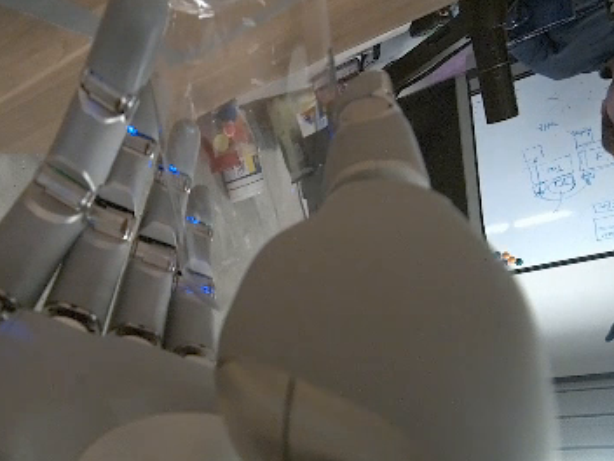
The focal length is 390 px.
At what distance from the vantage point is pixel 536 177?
1980 millimetres

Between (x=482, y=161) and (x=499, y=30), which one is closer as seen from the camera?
(x=499, y=30)

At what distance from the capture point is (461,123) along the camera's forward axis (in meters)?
0.790

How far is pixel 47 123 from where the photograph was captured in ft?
1.065

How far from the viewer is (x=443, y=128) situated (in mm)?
815

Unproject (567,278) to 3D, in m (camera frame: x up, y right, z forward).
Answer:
(-0.211, 1.138, 2.133)

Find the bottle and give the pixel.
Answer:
[229, 2]

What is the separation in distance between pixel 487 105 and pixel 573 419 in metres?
2.019

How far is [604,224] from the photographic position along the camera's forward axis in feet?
6.589

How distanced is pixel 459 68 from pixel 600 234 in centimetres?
157.1

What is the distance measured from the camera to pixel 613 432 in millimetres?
2015

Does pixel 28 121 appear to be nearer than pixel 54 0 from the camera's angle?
No

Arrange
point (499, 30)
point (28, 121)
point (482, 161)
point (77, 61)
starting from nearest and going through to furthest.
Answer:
point (77, 61) → point (28, 121) → point (499, 30) → point (482, 161)

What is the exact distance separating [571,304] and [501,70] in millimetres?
1931

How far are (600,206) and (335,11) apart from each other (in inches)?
78.57

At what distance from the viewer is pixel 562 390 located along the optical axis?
2.295 meters

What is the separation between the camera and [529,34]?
2.290ft

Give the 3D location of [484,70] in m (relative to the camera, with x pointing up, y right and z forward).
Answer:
(0.189, 0.215, 0.583)
